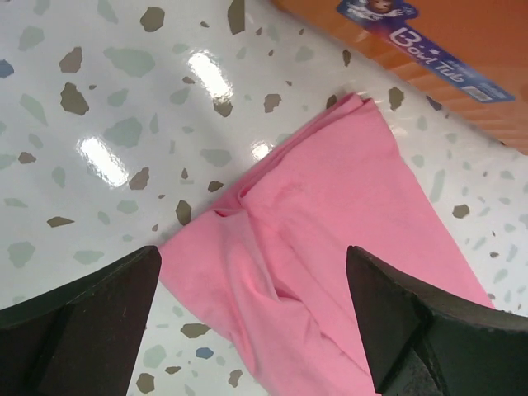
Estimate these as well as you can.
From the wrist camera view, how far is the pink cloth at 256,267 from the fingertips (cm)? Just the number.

13.8

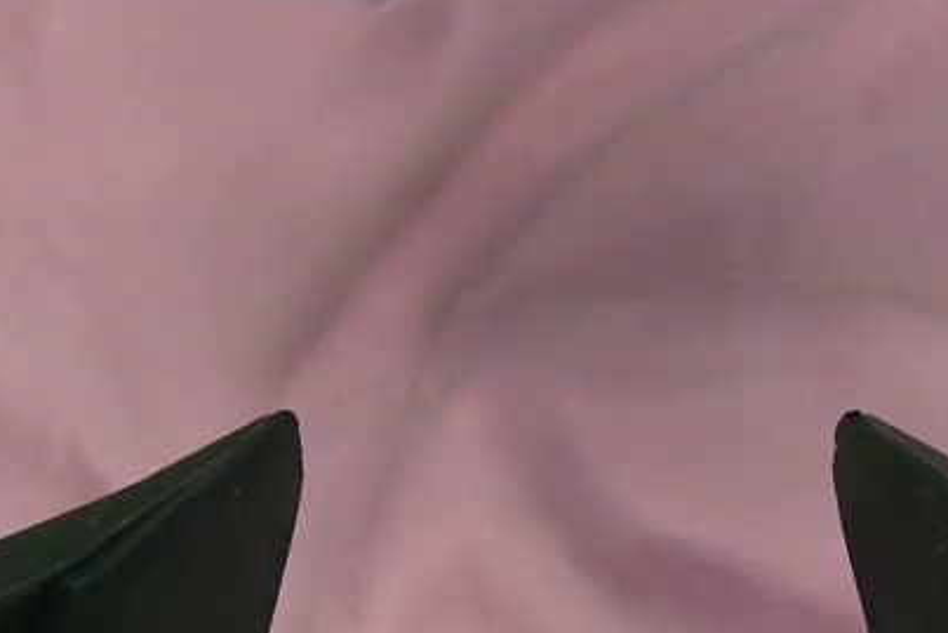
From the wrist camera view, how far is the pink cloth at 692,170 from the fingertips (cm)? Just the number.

6.1

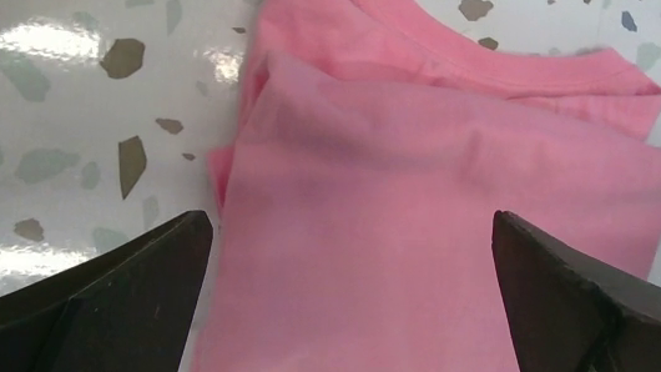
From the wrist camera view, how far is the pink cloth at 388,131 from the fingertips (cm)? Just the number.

6.3

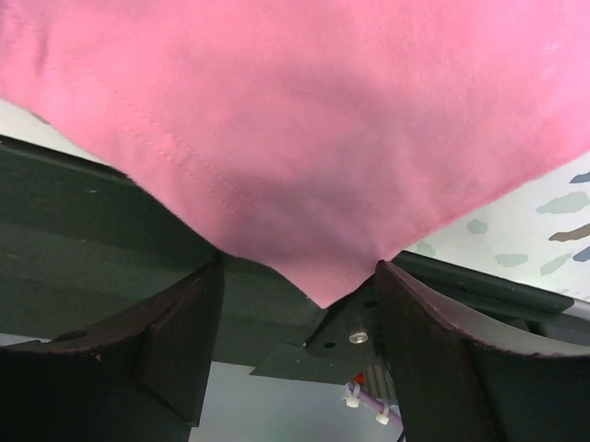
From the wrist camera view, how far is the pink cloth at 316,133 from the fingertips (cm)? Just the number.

6.0

